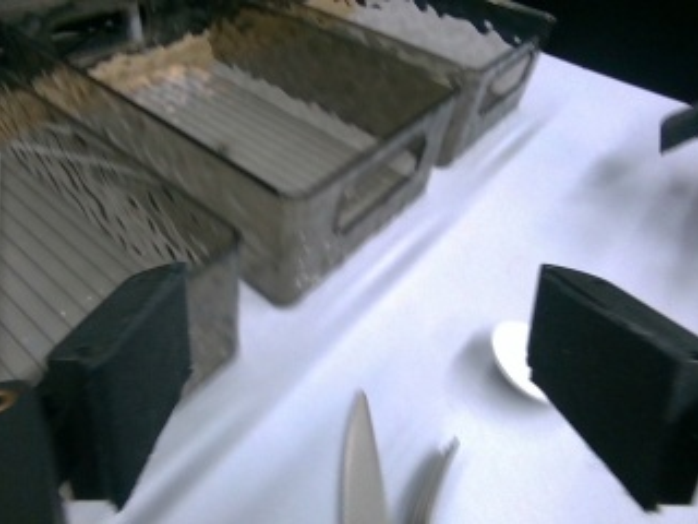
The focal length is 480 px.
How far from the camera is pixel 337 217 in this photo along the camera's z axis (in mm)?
236

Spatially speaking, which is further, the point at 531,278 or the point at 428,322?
the point at 531,278

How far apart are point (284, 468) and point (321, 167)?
0.690 ft

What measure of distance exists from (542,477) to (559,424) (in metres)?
0.030

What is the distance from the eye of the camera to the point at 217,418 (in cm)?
20.5

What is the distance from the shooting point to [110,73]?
36.0cm

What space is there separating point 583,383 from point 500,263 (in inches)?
8.80

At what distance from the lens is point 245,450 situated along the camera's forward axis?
0.198 metres

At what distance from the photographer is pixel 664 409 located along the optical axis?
6.8cm

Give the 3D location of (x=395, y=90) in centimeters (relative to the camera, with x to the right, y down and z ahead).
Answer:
(3.1, -11.7, 32.5)

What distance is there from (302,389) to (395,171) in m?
0.142

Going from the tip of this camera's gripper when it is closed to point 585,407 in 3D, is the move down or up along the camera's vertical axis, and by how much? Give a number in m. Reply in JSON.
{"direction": "down", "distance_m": 0.017}

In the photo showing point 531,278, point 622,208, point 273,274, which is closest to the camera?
point 273,274

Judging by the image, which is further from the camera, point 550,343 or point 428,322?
point 428,322

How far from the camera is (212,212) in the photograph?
183 mm

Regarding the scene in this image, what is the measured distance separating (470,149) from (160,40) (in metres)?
0.270

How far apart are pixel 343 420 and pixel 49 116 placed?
20.8cm

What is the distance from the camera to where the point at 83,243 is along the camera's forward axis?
25.7 cm

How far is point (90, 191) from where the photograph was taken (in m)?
0.245

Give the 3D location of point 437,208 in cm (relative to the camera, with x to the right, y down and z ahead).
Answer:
(6.0, -3.6, 32.7)

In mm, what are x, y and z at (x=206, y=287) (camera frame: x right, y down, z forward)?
(-53, 9, 173)

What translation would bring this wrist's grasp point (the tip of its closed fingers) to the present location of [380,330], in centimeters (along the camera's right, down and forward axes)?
(1.4, 2.9, 13.7)

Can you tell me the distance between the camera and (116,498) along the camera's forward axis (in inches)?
2.62

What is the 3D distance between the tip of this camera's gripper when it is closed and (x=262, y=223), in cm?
11.2

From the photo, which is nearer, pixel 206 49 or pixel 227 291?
pixel 227 291

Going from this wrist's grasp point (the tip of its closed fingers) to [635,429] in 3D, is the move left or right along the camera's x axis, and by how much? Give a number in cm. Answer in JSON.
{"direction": "right", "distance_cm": 4.1}

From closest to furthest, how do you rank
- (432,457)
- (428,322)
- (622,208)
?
(432,457) → (428,322) → (622,208)
